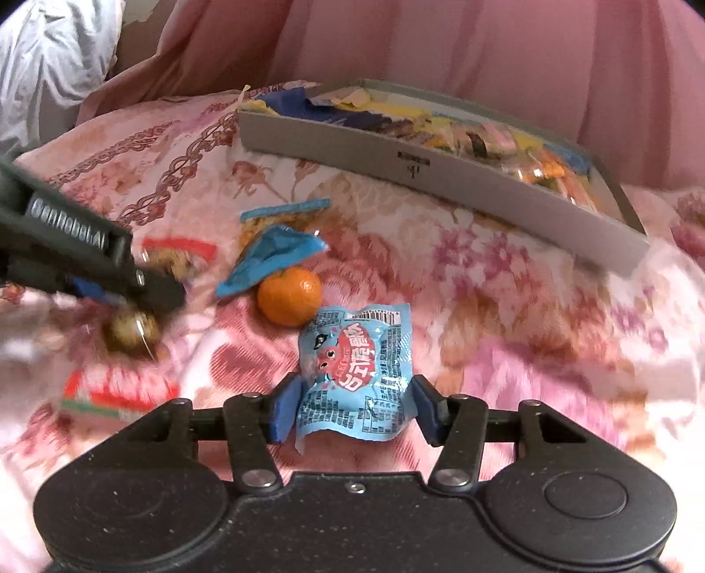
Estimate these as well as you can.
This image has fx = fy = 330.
How far is the grey box at column 441, row 177 from where the picture was taken?
=> 20.9 centimeters
What's the distance to the light blue snack packet at column 357, row 380 from the camera position?
=> 13.4 centimeters
I need to know which of the tangerine at column 289, row 296 and the point at column 283, row 535 is farther from the camera.
=> The tangerine at column 289, row 296
Depth reading at the point at column 430, row 331?
=> 20.0 centimeters
What is the range offset of the point at column 450, row 297 behind the point at column 116, row 413?
=> 9.1 centimeters
please estimate depth for the crumpled blue wrapper at column 270, row 258
=> 19.0 centimeters
how far away is the point at column 595, row 385 from the camera in this shot
=> 17.4 centimeters
